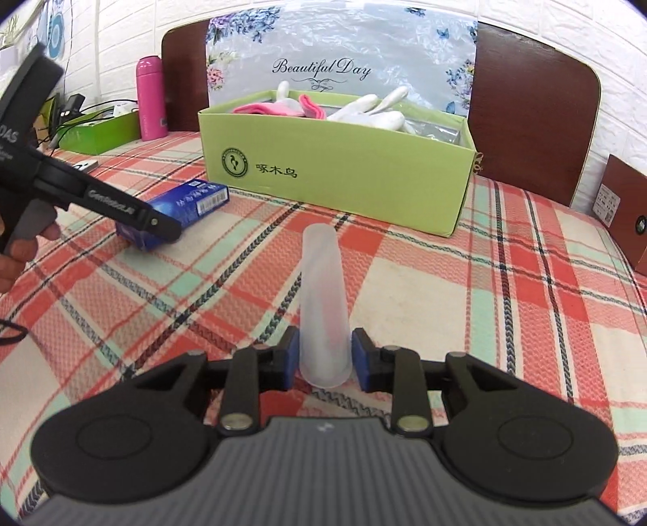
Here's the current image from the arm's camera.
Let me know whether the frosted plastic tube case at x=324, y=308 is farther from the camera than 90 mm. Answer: Yep
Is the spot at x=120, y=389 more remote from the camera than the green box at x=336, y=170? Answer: Nope
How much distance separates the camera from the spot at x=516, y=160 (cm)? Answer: Approx. 36.9 cm
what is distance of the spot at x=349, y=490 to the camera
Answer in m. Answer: Approx. 0.039 m
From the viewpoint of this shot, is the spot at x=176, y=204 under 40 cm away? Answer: Yep
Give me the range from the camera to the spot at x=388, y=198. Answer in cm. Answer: Approx. 25.9 cm
